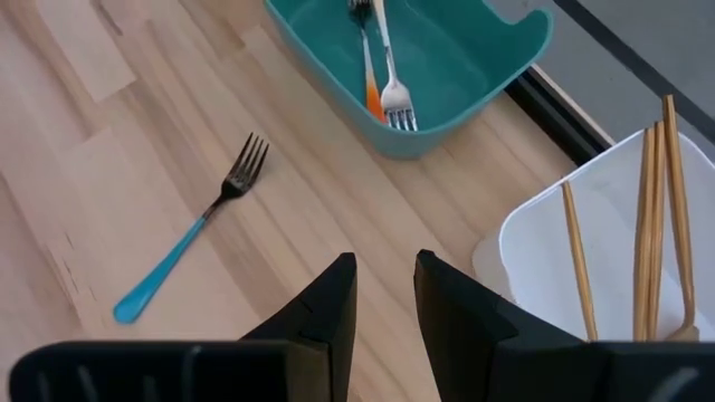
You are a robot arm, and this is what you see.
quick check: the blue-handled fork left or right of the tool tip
Left

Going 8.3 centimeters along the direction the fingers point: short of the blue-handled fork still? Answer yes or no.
Yes

